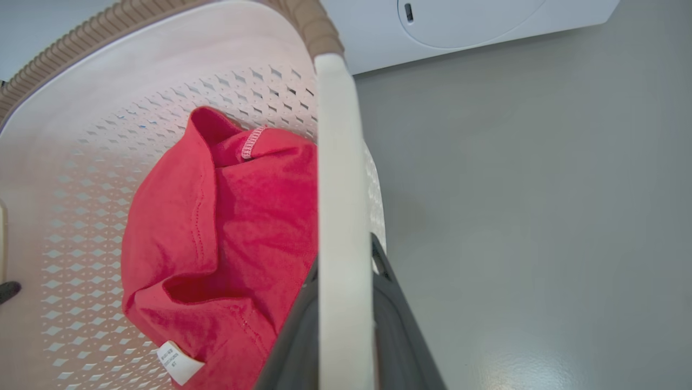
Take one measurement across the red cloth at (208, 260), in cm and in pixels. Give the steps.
True size: about 14.1 cm
Edge pixels: (170, 340), (272, 128)
Size in pixels = sqrt((272 - 170)^2 + (340 - 128)^2) = 235 px
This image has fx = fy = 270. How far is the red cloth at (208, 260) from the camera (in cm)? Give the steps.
Depth = focal length * true size / size in pixels = 270 * 14.1 / 235 = 16.2 cm
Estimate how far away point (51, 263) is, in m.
0.19
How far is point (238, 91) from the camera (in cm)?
15.0
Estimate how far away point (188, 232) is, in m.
0.17
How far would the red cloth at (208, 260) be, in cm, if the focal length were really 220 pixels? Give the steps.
Depth = focal length * true size / size in pixels = 220 * 14.1 / 235 = 13.2 cm
